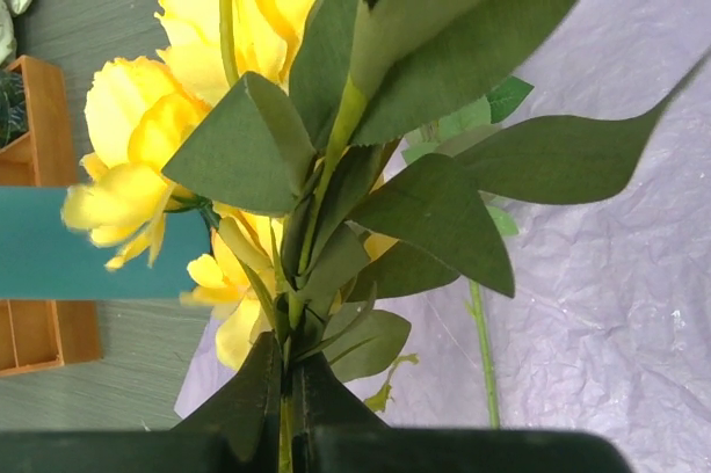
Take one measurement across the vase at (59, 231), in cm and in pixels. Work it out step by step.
True size ≈ 8.2 cm
Endpoints: (58, 299), (61, 188)
Apparent size = √((61 − 58)² + (299 − 188)²) = 111 px
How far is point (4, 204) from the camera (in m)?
0.324
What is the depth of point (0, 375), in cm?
58.5
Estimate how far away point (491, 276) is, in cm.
10.6
